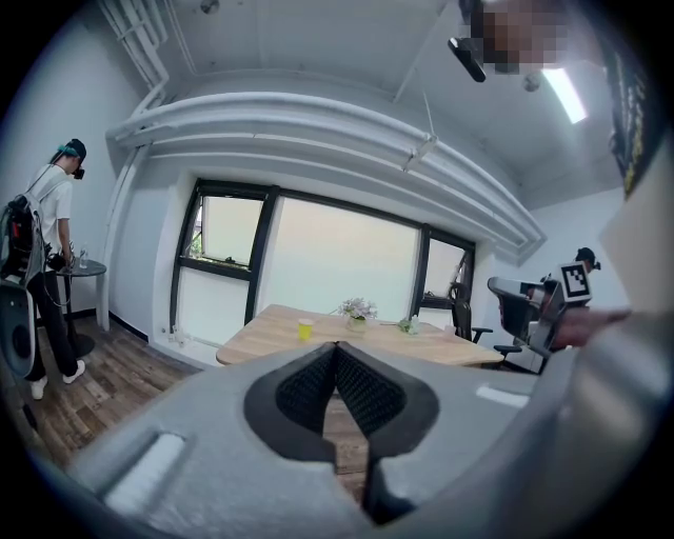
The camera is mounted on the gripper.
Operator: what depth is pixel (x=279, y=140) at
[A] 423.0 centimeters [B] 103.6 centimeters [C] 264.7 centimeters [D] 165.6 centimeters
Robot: B
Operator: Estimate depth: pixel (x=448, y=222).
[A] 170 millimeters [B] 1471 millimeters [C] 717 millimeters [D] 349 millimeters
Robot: B
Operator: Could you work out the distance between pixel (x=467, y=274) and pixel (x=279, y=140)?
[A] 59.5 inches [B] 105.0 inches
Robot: B
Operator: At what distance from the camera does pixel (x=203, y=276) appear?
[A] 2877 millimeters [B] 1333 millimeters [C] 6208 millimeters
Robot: B
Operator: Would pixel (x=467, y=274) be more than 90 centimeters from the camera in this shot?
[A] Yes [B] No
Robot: A
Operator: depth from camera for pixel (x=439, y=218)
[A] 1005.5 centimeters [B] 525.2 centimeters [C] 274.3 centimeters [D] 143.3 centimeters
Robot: D
